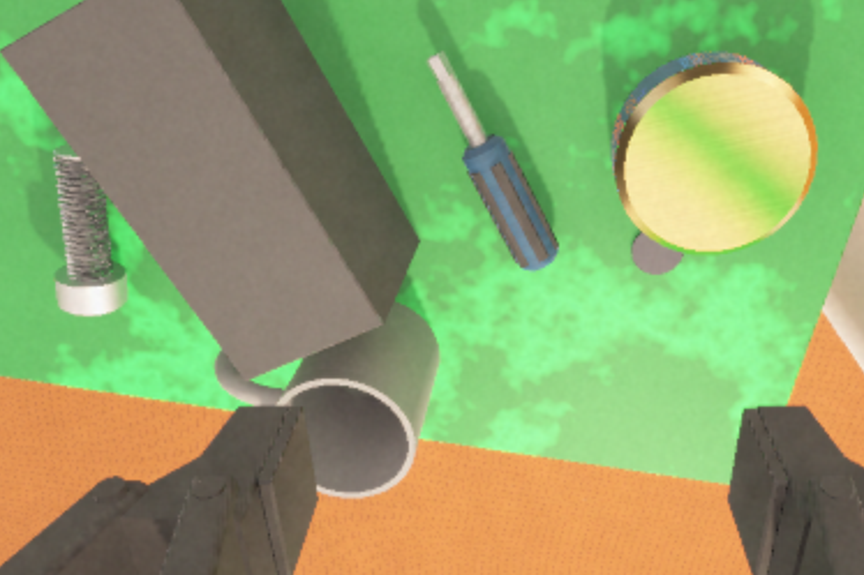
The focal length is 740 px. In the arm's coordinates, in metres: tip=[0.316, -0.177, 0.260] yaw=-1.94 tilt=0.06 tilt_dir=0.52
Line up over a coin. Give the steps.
Coin: at (654, 255)
Going straight down, the gripper lands at: (545, 137)
Offset right in the image ≈ 0.056 m
Offset up in the image ≈ -0.058 m
Image right, in the arm's axes = (cos(yaw), sin(yaw)) = (cos(-1.94), sin(-1.94)) = (-0.361, -0.933)
Image up, in the arm's axes = (-sin(yaw), cos(yaw)) = (0.933, -0.361)
Move = offset right × image right + offset up × image up = 0.056 × (-0.361, -0.933) + (-0.058) × (0.933, -0.361) = (-0.074, -0.031) m
Target = tip + move = (0.316, -0.177) + (-0.074, -0.031) = (0.242, -0.208) m
Length of the move = √((-0.074)² + (-0.031)²) = 0.080 m
Already lined up (within 0.02 m)? 0.080 ≥ 0.02, so no
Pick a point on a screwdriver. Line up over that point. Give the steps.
Screwdriver: at (497, 178)
Going straight down, the gripper lands at: (545, 137)
Offset right in the image ≈ -0.021 m
Offset up in the image ≈ -0.013 m
Image right, in the arm's axes = (cos(yaw), sin(yaw)) = (cos(-1.94), sin(-1.94)) = (-0.361, -0.933)
Image up, in the arm's axes = (-sin(yaw), cos(yaw)) = (0.933, -0.361)
Move = offset right × image right + offset up × image up = -0.021 × (-0.361, -0.933) + (-0.013) × (0.933, -0.361) = (-0.005, 0.024) m
Target = tip + move = (0.316, -0.177) + (-0.005, 0.024) = (0.311, -0.153) m
Length of the move = √((-0.005)² + 0.024²) = 0.025 m
Already lined up (within 0.02 m)? 0.025 ≥ 0.02, so no
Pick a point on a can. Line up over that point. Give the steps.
Can: at (712, 153)
Going straight down, the gripper lands at: (545, 137)
Offset right in the image ≈ 0.070 m
Offset up in the image ≈ 0.004 m
Image right, in the arm's axes = (cos(yaw), sin(yaw)) = (cos(-1.94), sin(-1.94)) = (-0.361, -0.933)
Image up, in the arm's axes = (-sin(yaw), cos(yaw)) = (0.933, -0.361)
Move = offset right × image right + offset up × image up = 0.070 × (-0.361, -0.933) + 0.004 × (0.933, -0.361) = (-0.022, -0.067) m
Target = tip + move = (0.316, -0.177) + (-0.022, -0.067) = (0.294, -0.244) m
Length of the move = √((-0.022)² + (-0.067)²) = 0.071 m
Already lined up (within 0.02 m)? 0.071 ≥ 0.02, so no
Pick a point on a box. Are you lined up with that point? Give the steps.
Box: at (225, 153)
Going straight down, the gripper lands at: (545, 137)
Offset right in the image ≈ -0.113 m
Offset up in the image ≈ 0.015 m (as if seen from straight overhead; perspective puts the point's pixel below the landing spot)
Image right, in the arm's axes = (cos(yaw), sin(yaw)) = (cos(-1.94), sin(-1.94)) = (-0.361, -0.933)
Image up, in the arm's axes = (-sin(yaw), cos(yaw)) = (0.933, -0.361)
Move = offset right × image right + offset up × image up = -0.113 × (-0.361, -0.933) + 0.015 × (0.933, -0.361) = (0.055, 0.100) m
Target = tip + move = (0.316, -0.177) + (0.055, 0.100) = (0.371, -0.077) m
Length of the move = √(0.055² + 0.100²) = 0.114 m
Lined up (within 0.02 m)? 0.114 ≥ 0.02, so no
